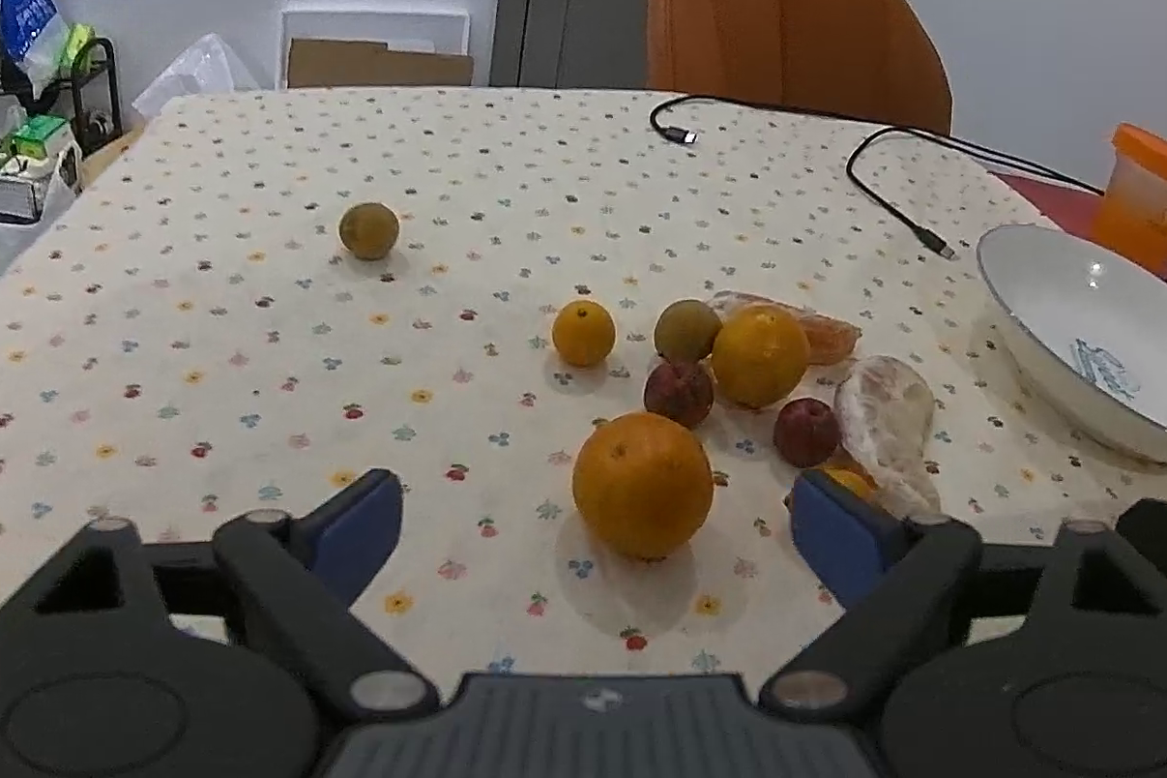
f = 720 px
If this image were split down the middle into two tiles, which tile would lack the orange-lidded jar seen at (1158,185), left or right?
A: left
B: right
A
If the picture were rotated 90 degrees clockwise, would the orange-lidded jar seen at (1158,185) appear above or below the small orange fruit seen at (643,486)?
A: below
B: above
A
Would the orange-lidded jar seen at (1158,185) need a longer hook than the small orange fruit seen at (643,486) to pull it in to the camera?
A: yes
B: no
A
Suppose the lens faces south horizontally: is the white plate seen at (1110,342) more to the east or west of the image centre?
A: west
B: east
A
